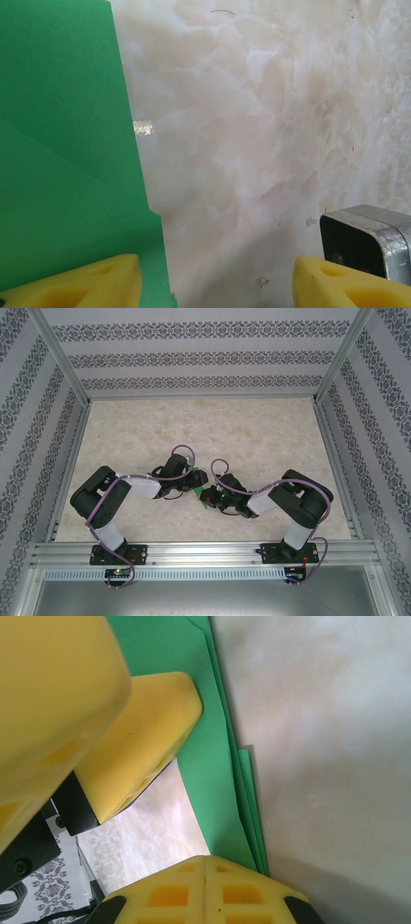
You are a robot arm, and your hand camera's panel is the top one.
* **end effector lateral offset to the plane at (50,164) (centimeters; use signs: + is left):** 4.2
